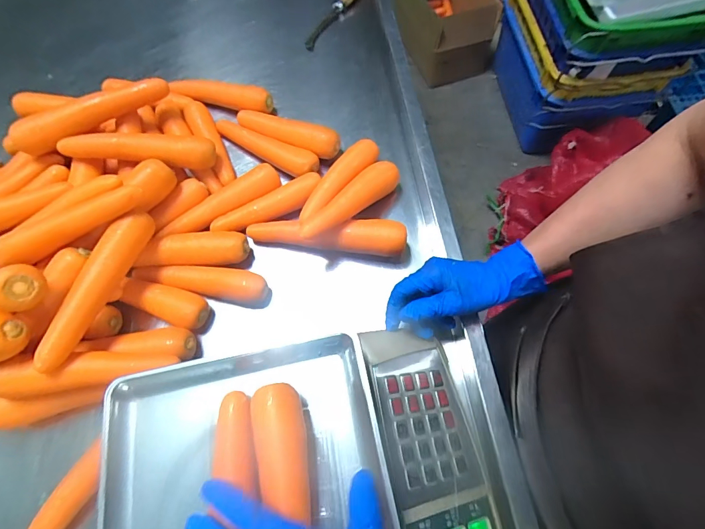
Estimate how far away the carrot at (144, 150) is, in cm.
56.3
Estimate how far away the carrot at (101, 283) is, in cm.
44.8
